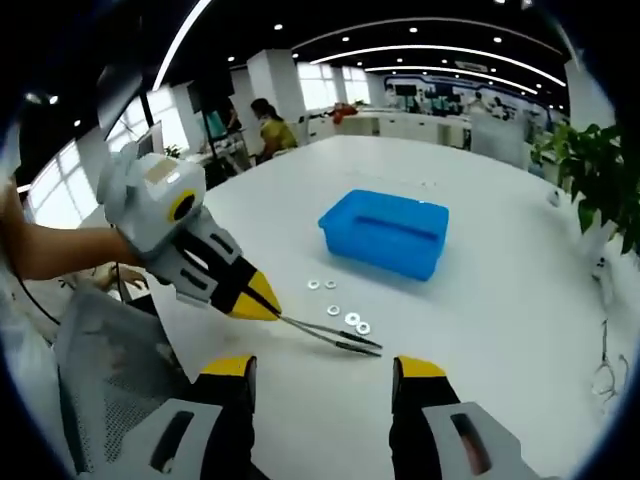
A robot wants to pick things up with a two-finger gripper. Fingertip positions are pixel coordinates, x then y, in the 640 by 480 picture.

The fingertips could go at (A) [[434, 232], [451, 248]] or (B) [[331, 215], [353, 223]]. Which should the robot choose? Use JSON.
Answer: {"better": "B", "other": "slips"}

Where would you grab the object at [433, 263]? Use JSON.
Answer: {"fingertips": [[429, 236], [455, 243]]}

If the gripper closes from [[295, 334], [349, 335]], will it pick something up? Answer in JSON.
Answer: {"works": false, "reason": "too_narrow"}

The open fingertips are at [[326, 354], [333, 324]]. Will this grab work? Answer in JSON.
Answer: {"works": true}

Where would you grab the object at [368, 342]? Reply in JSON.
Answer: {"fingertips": [[325, 356], [333, 323]]}

